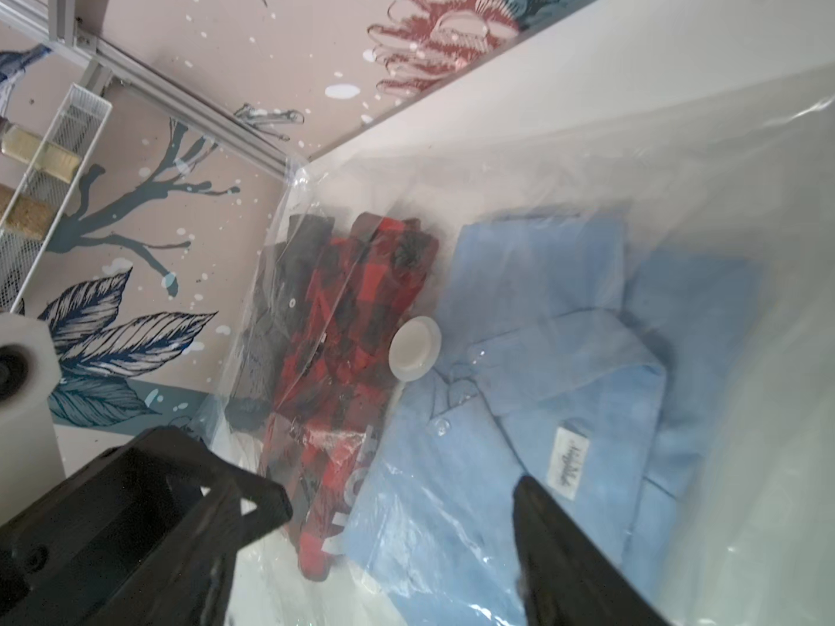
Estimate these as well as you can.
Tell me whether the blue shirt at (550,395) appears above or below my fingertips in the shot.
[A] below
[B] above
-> B
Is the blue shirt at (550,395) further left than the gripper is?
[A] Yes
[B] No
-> B
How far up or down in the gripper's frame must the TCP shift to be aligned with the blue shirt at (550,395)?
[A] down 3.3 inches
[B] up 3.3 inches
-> A
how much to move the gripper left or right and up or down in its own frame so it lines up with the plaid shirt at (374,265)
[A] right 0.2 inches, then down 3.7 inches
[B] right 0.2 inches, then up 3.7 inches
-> A
